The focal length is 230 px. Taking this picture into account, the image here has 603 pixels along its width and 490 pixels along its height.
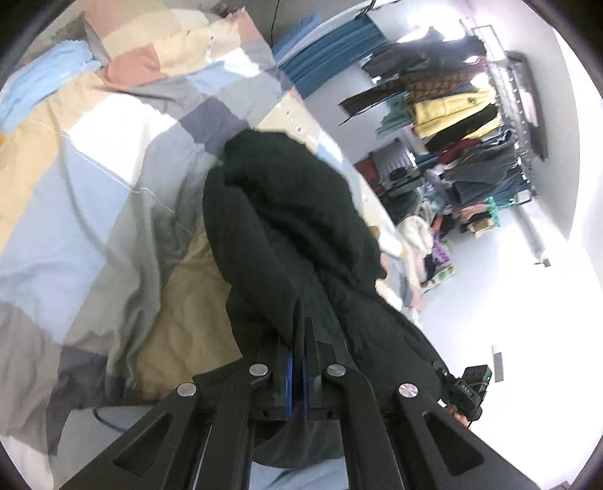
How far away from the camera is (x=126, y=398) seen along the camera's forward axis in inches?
7.29

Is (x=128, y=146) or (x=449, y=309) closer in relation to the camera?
(x=128, y=146)

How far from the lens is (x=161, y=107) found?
32.7cm

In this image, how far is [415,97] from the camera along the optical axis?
0.943 m

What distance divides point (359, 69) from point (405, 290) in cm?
204.9

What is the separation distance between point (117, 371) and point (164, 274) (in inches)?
5.68

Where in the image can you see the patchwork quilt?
[94,189]

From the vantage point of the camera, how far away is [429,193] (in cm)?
212.2

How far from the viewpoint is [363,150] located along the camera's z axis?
238.5 centimetres

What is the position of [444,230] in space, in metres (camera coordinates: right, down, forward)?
(1.664, -0.375, 2.223)

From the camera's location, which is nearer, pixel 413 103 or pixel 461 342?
pixel 413 103

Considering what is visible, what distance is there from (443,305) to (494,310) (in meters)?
0.559

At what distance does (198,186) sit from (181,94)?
26.5 cm

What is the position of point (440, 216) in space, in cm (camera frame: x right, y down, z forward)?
(154.0, -50.8, 212.6)

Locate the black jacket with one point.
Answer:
(293,226)

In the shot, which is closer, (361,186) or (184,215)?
(184,215)

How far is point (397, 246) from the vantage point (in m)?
1.031

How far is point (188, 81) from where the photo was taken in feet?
1.286

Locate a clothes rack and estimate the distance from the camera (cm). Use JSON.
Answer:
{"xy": [463, 113], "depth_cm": 95.3}

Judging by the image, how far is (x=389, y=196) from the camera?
215.8 cm
